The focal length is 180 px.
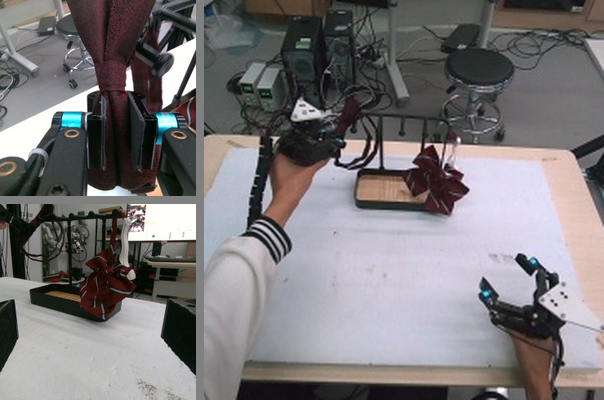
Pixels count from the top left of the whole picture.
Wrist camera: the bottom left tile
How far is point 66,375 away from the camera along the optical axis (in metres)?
0.187

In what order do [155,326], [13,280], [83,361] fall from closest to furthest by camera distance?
[83,361] < [155,326] < [13,280]

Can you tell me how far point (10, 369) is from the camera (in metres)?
0.186

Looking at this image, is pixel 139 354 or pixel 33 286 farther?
pixel 33 286

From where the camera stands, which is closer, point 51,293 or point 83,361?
point 83,361

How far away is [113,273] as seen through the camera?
0.310m

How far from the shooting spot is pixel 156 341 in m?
0.271

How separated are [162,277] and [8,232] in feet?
6.668

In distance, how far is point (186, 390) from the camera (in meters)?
0.185

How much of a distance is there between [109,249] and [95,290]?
0.268 ft

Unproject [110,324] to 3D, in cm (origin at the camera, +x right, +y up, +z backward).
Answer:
(2.1, -3.9, -31.7)

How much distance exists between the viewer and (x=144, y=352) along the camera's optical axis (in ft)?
0.796

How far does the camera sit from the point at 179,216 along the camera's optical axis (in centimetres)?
157.5

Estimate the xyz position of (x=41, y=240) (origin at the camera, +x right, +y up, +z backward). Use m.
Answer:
(-0.838, 0.928, -2.567)

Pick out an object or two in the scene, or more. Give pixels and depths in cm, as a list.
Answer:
- white strap (123, 241): 30.9 cm

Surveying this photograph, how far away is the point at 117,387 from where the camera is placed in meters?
0.179

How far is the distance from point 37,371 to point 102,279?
20.2cm

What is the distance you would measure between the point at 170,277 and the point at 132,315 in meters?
2.392
